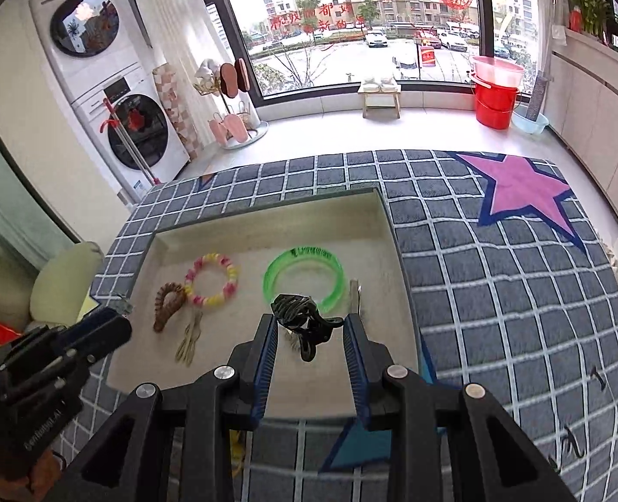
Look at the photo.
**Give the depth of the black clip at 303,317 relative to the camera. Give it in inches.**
approximately 4.9 in

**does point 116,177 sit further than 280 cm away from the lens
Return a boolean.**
false

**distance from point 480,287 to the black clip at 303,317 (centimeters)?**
approximately 18.2 cm

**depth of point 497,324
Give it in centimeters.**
approximately 18.2 cm

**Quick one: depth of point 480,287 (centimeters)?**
approximately 20.8 cm

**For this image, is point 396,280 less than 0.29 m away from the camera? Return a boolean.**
true

